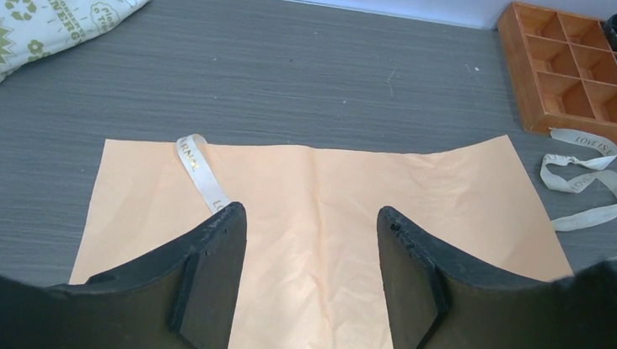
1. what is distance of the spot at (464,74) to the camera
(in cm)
60.7
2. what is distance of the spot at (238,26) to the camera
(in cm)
57.8
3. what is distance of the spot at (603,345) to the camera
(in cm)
3.6
